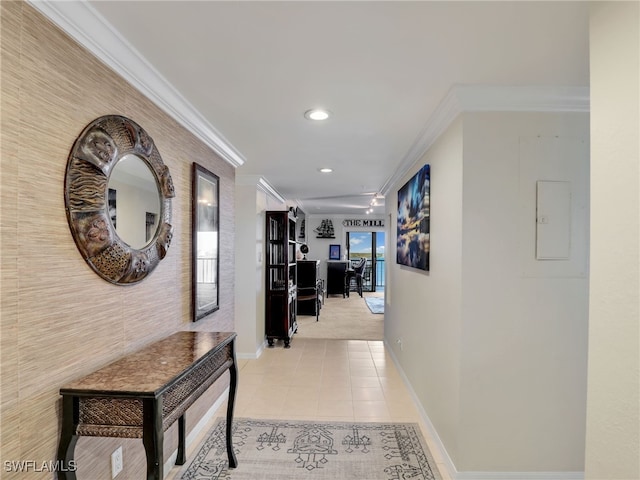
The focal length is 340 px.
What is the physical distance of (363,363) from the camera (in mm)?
4266

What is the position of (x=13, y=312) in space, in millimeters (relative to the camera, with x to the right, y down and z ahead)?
(-1017, 241, 1131)

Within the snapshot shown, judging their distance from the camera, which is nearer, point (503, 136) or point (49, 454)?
point (49, 454)

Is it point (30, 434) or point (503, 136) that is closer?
point (30, 434)

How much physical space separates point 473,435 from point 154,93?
2752 millimetres

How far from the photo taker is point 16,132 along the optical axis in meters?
1.14

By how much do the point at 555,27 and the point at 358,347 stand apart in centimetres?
435

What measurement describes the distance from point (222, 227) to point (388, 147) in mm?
1723

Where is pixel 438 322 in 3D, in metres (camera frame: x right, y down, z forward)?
(0.87, 0.61, 2.51)

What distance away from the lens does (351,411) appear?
2.99m

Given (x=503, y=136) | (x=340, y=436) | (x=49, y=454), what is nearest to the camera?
(x=49, y=454)

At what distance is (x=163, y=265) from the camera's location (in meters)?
2.13

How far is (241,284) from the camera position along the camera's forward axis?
449 cm

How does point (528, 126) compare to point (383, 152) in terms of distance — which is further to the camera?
point (383, 152)

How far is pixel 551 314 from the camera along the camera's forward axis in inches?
80.7

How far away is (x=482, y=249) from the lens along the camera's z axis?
81.6 inches

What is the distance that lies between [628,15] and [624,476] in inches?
55.1

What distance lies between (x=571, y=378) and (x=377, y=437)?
1.37 metres

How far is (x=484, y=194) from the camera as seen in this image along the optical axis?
2.07m

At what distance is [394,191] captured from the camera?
4.52m

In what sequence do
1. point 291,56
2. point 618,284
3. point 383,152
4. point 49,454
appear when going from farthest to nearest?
point 383,152 > point 291,56 > point 49,454 > point 618,284

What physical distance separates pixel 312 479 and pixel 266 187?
3613mm

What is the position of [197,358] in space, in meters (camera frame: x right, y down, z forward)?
(-0.61, 0.59, 1.70)
